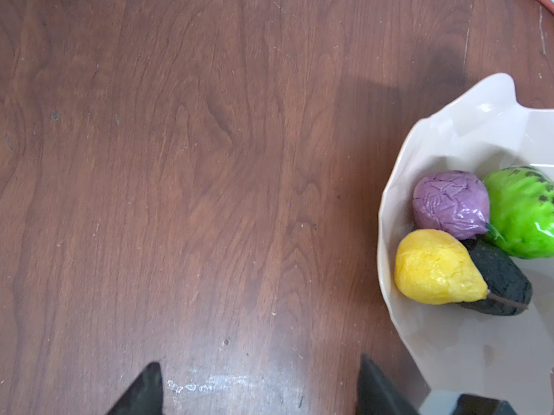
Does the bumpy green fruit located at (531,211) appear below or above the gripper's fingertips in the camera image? The bumpy green fruit located at (531,211) appears above the gripper's fingertips in the camera image.
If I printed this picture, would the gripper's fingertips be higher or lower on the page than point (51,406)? The gripper's fingertips are higher in the picture.
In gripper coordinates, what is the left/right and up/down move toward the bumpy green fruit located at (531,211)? Aligning the claw with the bumpy green fruit located at (531,211) in the tool frame takes 21.1 centimeters right and 3.4 centimeters down.
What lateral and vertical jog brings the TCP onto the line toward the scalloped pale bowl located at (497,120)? Centering the claw on the scalloped pale bowl located at (497,120) means moving it 21.6 centimeters right and 1.5 centimeters up.
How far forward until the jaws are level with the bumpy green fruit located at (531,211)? In the gripper's forward direction, the gap from the tips to the bumpy green fruit located at (531,211) measures 14.9 centimeters.
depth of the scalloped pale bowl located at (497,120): Looking through the camera, the scalloped pale bowl located at (497,120) is about 28.7 centimeters away.
